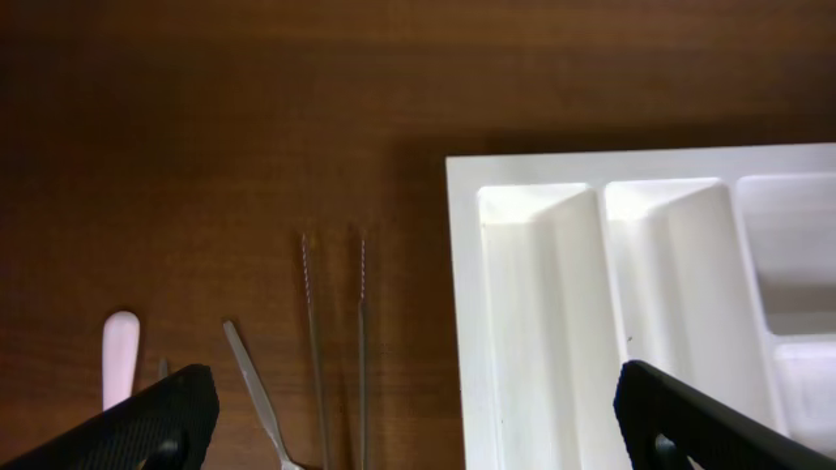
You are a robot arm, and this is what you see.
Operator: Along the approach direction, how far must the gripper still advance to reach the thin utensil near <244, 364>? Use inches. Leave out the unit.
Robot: 5.6
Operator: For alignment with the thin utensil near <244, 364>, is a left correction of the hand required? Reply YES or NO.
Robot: YES
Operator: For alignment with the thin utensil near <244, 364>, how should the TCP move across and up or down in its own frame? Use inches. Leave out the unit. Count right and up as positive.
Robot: -4.5, -5.0
